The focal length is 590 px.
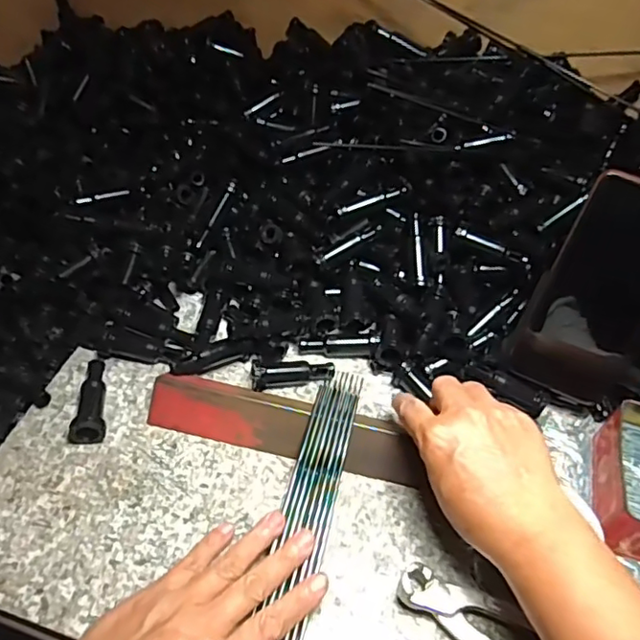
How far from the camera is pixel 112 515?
1.304ft

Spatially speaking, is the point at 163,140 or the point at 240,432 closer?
the point at 240,432

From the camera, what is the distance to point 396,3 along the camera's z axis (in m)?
0.619

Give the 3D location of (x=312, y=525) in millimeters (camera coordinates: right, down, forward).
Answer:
(-5, 136, 394)

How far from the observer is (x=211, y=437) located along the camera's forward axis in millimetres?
443

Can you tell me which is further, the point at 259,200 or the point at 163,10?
the point at 163,10

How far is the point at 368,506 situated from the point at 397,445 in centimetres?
4.7

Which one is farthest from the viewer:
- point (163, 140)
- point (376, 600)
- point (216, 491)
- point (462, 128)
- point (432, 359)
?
point (163, 140)

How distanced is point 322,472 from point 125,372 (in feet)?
0.600

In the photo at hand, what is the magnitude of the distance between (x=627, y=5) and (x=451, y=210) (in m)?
0.266

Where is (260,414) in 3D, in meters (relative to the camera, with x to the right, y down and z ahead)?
(-0.044, 0.070, 0.440)

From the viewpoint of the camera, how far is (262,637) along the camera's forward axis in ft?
1.098

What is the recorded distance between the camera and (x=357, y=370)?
1.644 ft

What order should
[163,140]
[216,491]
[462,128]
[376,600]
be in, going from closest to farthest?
1. [376,600]
2. [216,491]
3. [462,128]
4. [163,140]

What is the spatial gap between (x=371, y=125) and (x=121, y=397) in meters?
0.332

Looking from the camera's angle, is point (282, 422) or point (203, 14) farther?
point (203, 14)

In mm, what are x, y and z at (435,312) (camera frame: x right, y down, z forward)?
(96, -6, 496)

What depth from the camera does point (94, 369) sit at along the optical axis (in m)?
0.465

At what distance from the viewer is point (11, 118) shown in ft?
1.859

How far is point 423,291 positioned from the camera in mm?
507

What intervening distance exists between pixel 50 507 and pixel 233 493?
12.1cm

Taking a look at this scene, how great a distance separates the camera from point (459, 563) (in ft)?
1.303

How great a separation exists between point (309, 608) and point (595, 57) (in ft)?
1.892
